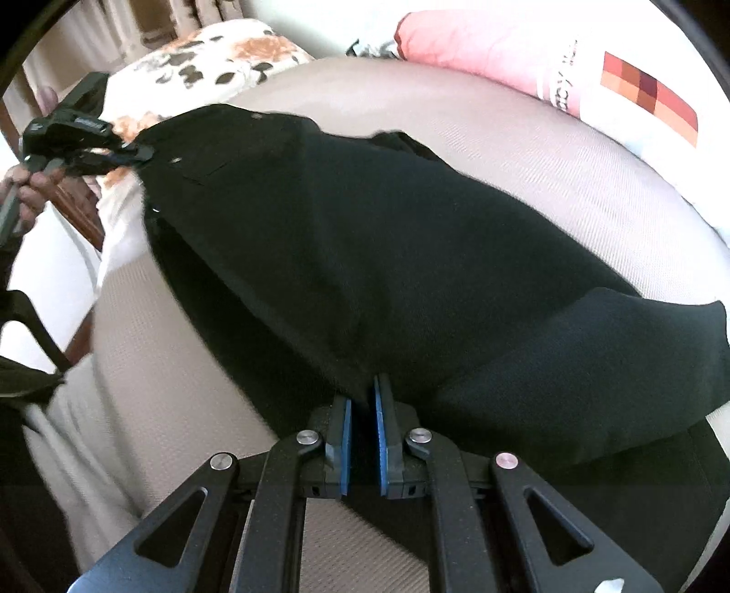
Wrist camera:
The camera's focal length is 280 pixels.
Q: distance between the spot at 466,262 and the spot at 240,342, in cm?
14.3
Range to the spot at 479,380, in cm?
12.7
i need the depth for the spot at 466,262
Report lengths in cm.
15.7
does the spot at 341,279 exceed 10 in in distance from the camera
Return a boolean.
false
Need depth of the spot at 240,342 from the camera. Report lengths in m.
0.158
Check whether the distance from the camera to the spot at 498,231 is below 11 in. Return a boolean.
true
